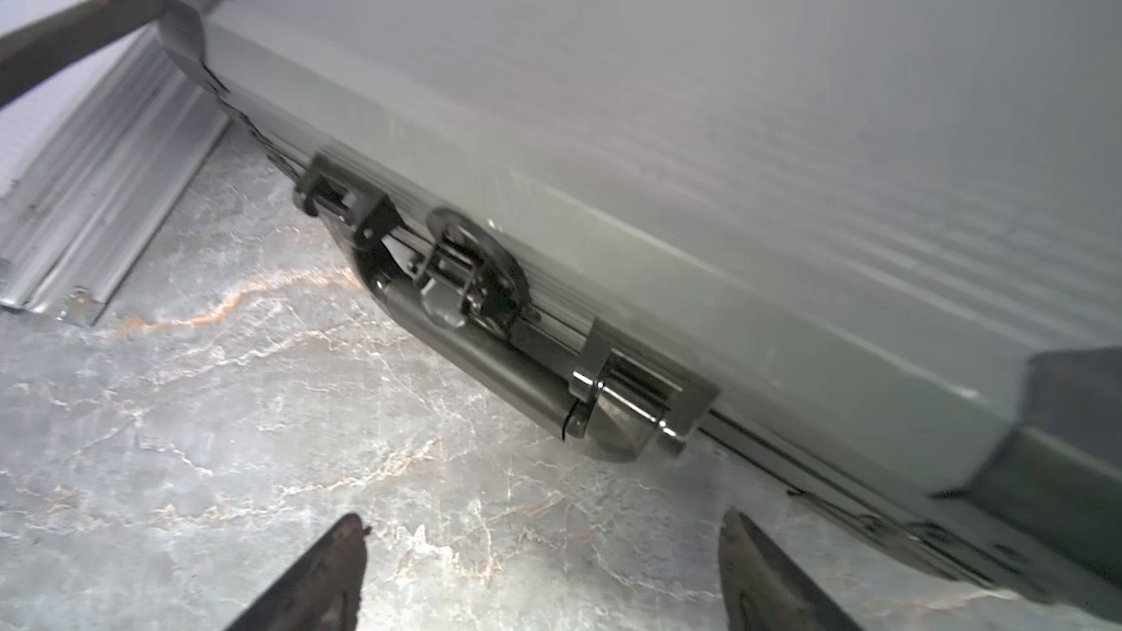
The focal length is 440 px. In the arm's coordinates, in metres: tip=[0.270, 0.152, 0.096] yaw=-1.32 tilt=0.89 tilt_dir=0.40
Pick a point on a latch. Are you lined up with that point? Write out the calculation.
Latch: at (641, 398)
Where the gripper would land if it went straight down: (579, 526)
Offset right in the image: about 0.025 m
Offset up in the image: about 0.032 m
Image right, in the arm's axes = (cos(yaw), sin(yaw)) = (cos(-1.32), sin(-1.32)) = (0.248, -0.969)
Image up, in the arm's axes = (-sin(yaw), cos(yaw)) = (0.969, 0.248)
Move = offset right * image right + offset up * image up = 0.025 * (0.248, -0.969) + 0.032 * (0.969, 0.248) = (0.037, -0.016) m
New position = tip + move = (0.270, 0.152) + (0.037, -0.016) = (0.307, 0.136) m
Distance to move = sqrt(0.037^2 + (-0.016)^2) = 0.040 m
Lined up (within 0.02 m)? 0.040 >= 0.02, so no
